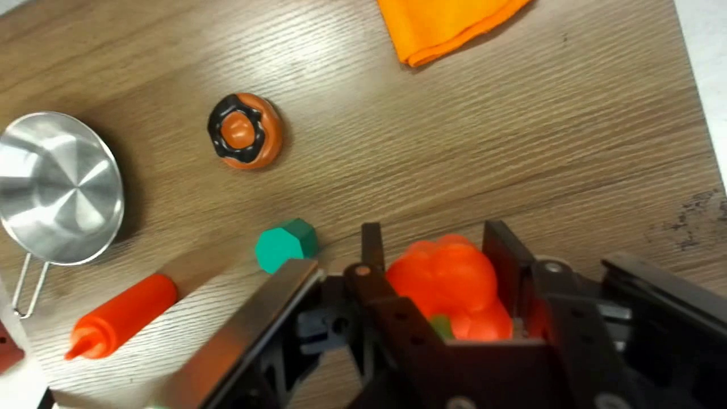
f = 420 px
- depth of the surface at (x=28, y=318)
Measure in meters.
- about 0.423 m
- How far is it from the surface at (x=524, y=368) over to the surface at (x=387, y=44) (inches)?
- about 10.9 in
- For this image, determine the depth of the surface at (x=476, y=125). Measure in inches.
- about 12.4 in
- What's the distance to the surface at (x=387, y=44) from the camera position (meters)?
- about 0.316 m
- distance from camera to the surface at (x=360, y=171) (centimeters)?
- about 33.8 cm
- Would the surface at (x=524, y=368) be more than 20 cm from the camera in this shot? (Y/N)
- N
